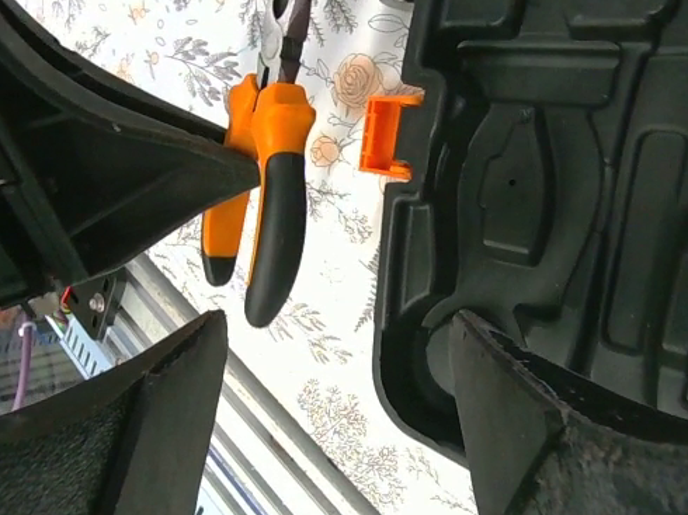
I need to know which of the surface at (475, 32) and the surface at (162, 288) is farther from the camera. the surface at (162, 288)
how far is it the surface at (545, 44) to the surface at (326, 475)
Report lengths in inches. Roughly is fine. 9 inches
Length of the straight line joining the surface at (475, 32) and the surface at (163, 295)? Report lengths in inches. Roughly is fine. 11 inches
